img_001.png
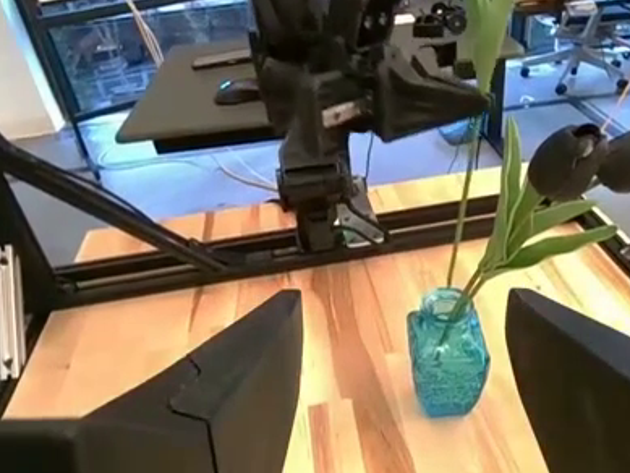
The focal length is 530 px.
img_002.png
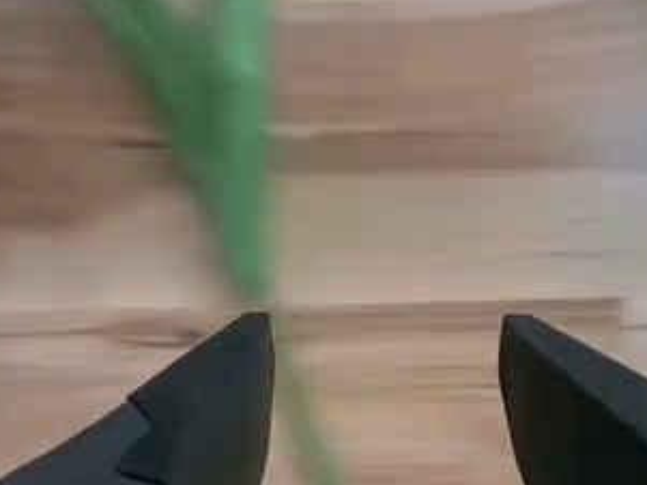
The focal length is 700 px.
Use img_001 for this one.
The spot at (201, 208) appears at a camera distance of 2498 mm.
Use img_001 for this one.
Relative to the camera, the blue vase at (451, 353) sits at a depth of 444 mm.
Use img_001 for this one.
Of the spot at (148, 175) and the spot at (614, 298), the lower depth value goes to the spot at (614, 298).
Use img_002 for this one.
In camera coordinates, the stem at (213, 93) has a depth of 170 mm.
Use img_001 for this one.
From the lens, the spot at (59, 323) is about 694 mm away.
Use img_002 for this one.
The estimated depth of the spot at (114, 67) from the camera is 168 mm.
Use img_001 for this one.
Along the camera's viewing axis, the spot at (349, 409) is 525 mm out.
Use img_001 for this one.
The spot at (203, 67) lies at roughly 1312 mm from the camera.
